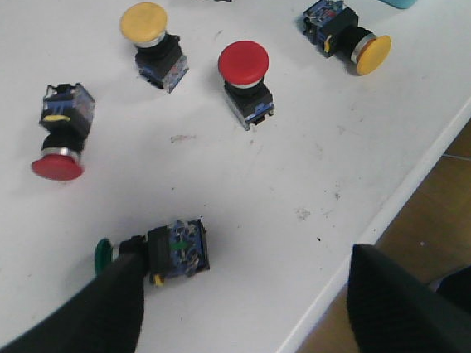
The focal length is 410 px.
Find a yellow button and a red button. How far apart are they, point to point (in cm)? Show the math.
Yellow button: pixel (143, 22), depth ≈ 31.4 cm
Red button: pixel (243, 61), depth ≈ 29.5 cm
Gap across the image ≈ 8.4 cm
Depth gap = 31.4 - 29.5 = 1.9 cm
Distance = √(gap across the image² + depth gap²) = √(8.4² + 1.9²) = 8.6 cm
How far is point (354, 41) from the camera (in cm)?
34.6
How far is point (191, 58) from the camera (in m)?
0.389
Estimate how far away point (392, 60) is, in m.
0.368
